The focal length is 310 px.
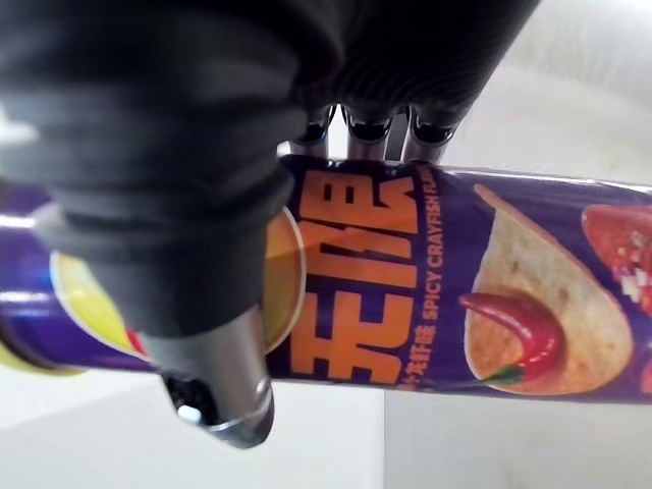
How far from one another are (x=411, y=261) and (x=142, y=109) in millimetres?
69

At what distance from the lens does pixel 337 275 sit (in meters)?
0.084

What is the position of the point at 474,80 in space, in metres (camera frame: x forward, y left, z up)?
(0.069, -0.035, 0.039)

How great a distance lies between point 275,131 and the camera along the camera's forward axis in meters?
0.050

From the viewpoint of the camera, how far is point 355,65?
0.199 ft

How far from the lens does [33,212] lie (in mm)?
79

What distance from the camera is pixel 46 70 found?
0.120 feet

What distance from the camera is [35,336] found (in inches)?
3.32

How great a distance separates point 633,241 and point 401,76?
0.084 meters

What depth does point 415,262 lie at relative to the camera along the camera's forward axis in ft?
0.278

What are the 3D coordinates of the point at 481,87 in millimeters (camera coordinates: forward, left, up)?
(76, -41, 42)

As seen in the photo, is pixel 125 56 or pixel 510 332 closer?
pixel 125 56

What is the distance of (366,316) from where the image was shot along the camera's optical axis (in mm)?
85

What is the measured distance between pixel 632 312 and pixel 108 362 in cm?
15.2

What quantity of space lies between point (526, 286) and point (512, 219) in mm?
20

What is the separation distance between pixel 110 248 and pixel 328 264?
0.051 m

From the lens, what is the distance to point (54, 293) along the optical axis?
82mm

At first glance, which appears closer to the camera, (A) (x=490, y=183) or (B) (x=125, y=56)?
(B) (x=125, y=56)

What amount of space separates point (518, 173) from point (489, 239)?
1.23 inches

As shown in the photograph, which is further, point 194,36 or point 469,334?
point 469,334

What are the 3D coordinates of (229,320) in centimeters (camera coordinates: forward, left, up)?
(6.2, 1.8, -1.3)
